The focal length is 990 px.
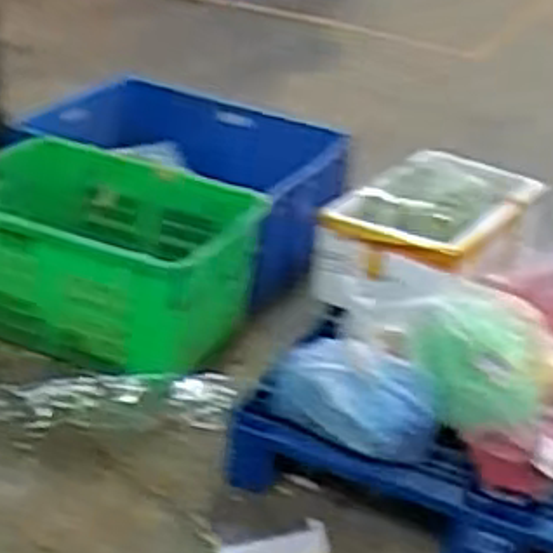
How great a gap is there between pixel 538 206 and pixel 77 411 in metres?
1.19

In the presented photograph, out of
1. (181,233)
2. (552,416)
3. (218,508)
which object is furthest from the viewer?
(181,233)

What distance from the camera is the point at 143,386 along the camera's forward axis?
2.30 meters

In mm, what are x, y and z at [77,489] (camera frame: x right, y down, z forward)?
(-418, 448, 2088)

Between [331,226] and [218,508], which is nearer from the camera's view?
[218,508]

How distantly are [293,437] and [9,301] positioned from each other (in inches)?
34.09

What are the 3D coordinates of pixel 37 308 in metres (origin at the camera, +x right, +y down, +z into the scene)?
(-0.576, 0.078, 2.408)

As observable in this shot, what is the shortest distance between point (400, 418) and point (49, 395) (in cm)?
82.5

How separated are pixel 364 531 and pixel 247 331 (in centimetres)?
69.7

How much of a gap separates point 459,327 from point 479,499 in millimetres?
339

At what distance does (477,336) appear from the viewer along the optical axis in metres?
1.81

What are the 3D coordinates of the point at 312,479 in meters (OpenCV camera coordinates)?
(0.073, 0.416, 2.028)

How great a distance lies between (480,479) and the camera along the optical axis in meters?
1.87

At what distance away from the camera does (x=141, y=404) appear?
2305 mm

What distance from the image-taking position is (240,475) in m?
2.08

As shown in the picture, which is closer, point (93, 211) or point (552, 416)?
point (552, 416)

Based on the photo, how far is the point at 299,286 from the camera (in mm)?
2438

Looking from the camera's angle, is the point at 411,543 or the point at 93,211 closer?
the point at 411,543

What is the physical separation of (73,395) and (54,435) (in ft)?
0.34

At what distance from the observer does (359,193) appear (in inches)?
93.31

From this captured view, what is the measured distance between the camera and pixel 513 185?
2575mm

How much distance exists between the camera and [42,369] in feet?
7.47

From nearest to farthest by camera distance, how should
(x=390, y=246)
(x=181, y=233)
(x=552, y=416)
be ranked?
1. (x=552, y=416)
2. (x=390, y=246)
3. (x=181, y=233)
